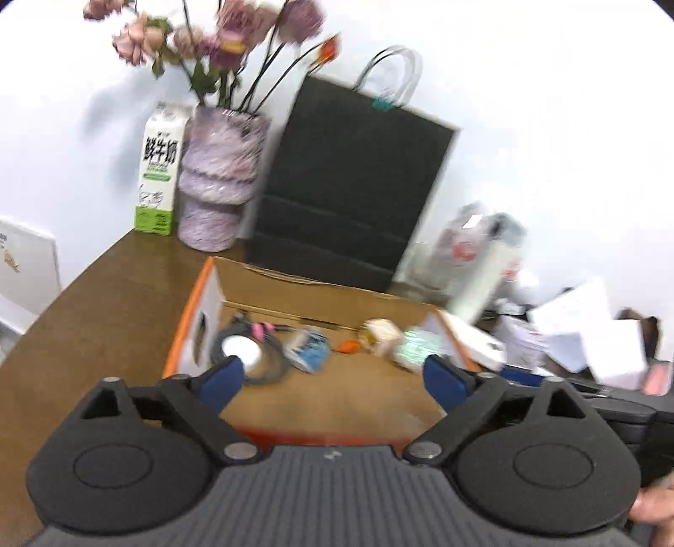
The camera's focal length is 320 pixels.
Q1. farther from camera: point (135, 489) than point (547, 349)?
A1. no

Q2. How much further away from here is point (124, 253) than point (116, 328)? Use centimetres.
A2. roughly 12.1 cm

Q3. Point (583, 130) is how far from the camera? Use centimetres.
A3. roughly 48.5 cm

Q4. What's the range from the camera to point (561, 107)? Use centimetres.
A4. roughly 46.6 cm

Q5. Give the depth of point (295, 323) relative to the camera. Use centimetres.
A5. roughly 42.4 cm

